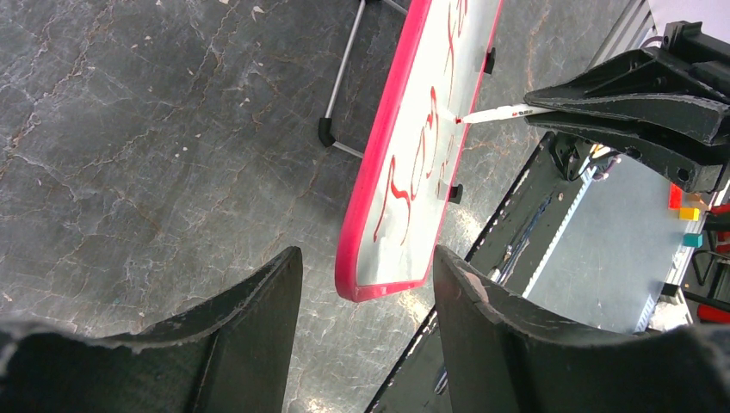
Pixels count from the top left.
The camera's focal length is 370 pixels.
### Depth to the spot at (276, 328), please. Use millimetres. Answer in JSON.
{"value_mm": 106}

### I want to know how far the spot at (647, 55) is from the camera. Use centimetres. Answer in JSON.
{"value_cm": 24.4}

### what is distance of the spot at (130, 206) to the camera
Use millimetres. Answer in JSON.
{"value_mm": 253}

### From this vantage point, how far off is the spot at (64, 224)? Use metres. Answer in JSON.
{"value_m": 0.234}

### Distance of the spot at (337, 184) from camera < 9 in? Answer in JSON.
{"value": false}

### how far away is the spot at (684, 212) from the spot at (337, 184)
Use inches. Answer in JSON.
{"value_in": 33.7}

